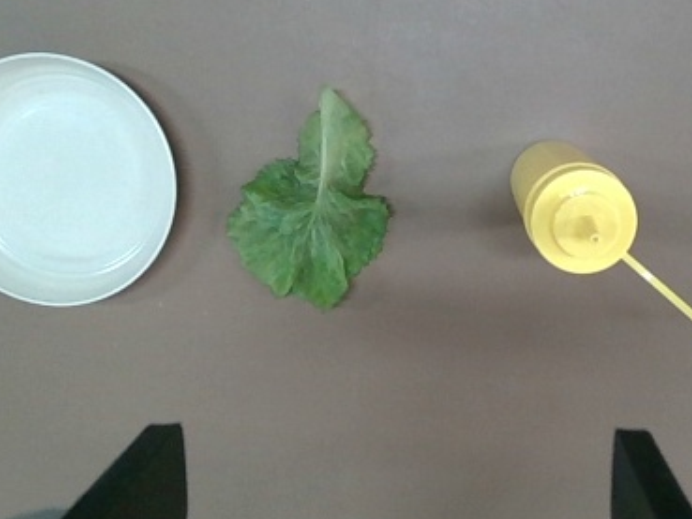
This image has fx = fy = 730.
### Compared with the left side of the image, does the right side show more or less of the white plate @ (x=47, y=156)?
Less

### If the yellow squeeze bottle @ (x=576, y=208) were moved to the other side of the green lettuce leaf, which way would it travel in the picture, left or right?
Left

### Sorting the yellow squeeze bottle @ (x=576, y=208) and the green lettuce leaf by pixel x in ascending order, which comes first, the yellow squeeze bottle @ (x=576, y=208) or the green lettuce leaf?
The green lettuce leaf

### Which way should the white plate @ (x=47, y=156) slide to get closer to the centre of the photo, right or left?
Right

